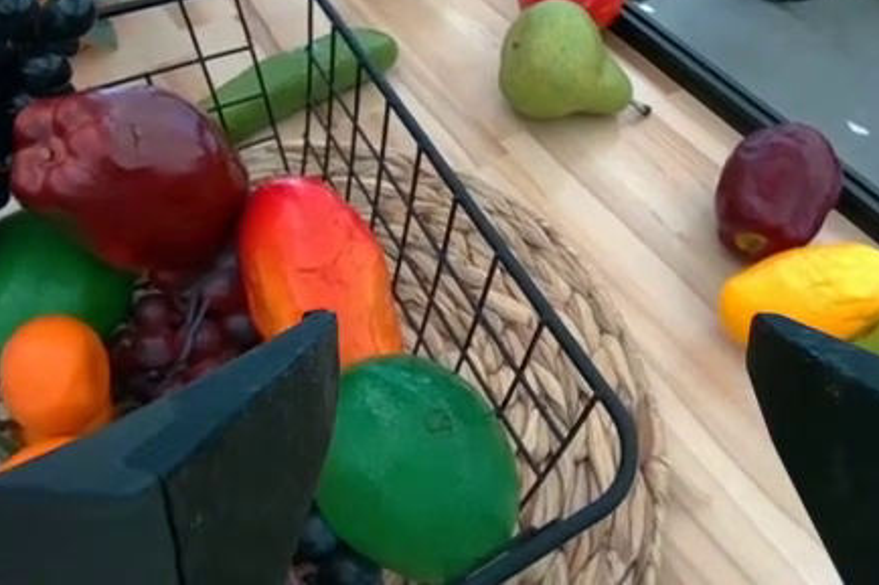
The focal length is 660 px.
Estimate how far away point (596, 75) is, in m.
0.433
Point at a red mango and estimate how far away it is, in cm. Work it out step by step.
Pixel: (310, 260)
Edges: (246, 286), (383, 256)
Size in pixels = sqrt((383 - 246)^2 + (286 - 256)^2) = 140 px
Physical size: about 5.8 cm
Distance from the camera = focal length * physical size / size in pixels = 660 * 5.8 / 140 = 27.3 cm
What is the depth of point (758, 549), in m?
0.297
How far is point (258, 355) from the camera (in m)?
0.087
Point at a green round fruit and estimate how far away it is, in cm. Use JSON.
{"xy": [420, 486], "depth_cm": 20.9}
